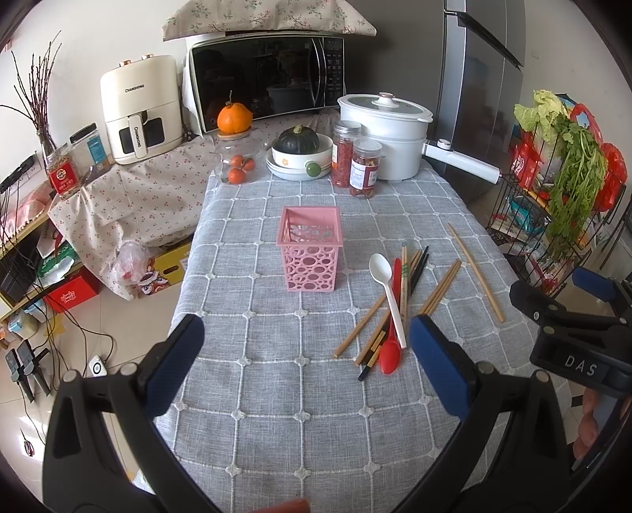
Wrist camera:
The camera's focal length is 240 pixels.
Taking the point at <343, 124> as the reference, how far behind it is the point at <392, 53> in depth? 13.1 centimetres
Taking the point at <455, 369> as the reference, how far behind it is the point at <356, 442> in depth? 12.7 centimetres
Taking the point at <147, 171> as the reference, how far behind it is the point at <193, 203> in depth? 13.3 centimetres
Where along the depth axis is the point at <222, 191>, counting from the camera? 53.6 centimetres
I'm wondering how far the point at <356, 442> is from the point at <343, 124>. 52.6 centimetres
